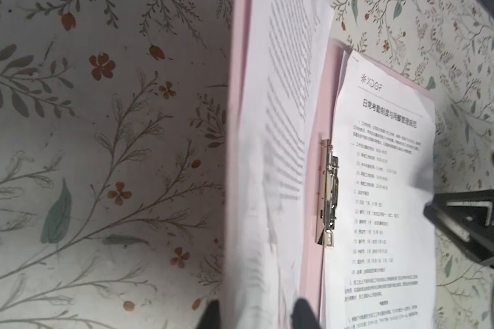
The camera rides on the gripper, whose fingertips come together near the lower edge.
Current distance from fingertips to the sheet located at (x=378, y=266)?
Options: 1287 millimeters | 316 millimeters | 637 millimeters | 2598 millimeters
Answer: 316 millimeters
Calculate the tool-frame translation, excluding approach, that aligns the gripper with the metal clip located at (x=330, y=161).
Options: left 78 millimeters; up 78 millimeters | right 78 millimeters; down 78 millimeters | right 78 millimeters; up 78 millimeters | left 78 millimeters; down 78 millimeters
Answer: right 78 millimeters; down 78 millimeters
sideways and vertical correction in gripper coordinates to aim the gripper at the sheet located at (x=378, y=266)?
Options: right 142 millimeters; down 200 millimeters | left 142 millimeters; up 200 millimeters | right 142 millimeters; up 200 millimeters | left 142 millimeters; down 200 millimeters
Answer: right 142 millimeters; down 200 millimeters
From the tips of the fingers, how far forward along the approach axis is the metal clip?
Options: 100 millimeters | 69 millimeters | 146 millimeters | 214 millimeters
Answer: 214 millimeters
